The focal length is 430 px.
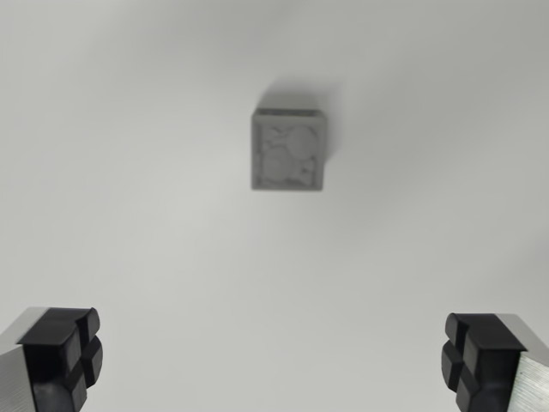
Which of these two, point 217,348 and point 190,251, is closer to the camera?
point 190,251

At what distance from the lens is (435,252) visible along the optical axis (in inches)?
15.30

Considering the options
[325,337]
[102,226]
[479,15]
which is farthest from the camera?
[325,337]

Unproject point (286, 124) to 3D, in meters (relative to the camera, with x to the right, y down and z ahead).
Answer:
(0.003, -0.059, 0.309)

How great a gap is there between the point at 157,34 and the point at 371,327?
315 millimetres

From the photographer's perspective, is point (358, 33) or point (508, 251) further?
point (508, 251)

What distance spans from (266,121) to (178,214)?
0.416ft

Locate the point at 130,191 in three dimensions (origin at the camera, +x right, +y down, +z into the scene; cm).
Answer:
(-13.0, -1.3, 37.5)

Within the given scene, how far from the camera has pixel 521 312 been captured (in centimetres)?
40.7

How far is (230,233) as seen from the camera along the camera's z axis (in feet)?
1.265

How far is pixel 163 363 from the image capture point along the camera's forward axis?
0.429 meters

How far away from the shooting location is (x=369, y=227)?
0.382 metres

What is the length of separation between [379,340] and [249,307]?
0.129m

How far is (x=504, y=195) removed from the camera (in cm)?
37.1

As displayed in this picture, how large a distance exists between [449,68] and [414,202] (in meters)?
0.110

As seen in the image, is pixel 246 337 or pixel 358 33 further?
pixel 246 337

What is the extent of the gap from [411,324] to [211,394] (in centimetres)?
21.0

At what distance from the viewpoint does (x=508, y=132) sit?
0.355 m

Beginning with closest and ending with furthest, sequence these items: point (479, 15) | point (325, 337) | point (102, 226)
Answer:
point (479, 15) < point (102, 226) < point (325, 337)

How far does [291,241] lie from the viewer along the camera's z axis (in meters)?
0.387

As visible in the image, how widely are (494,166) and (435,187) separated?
0.164 feet

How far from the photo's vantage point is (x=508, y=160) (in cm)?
36.2

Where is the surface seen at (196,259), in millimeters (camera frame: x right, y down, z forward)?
(-78, 47, 394)
